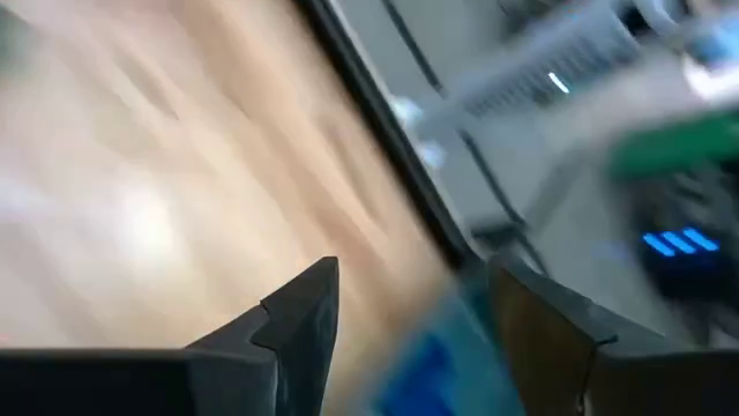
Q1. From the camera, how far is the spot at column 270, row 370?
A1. 61 mm

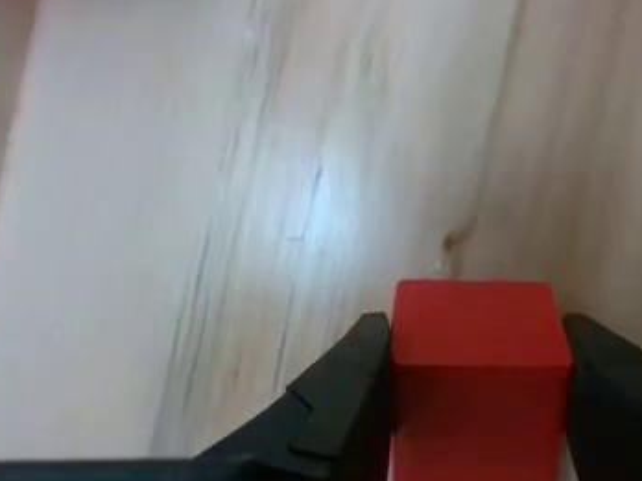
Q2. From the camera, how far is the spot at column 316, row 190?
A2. 130 mm

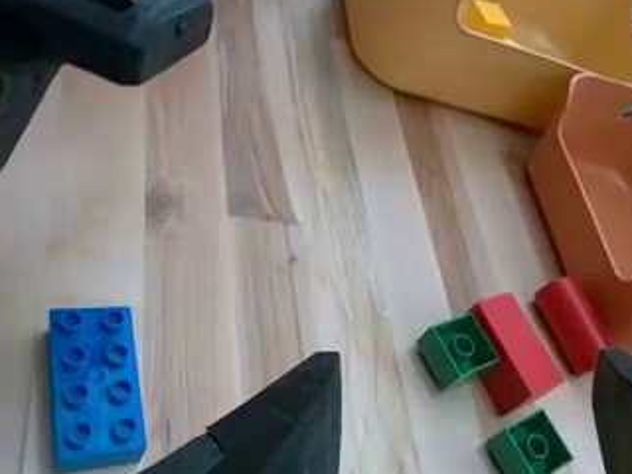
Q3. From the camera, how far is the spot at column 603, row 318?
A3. 389 mm

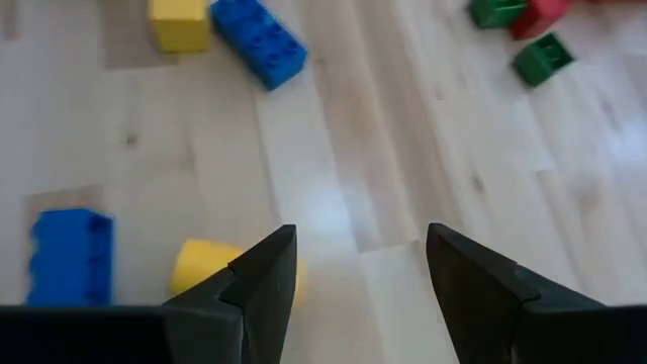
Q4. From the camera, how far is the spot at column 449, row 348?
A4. 202 mm

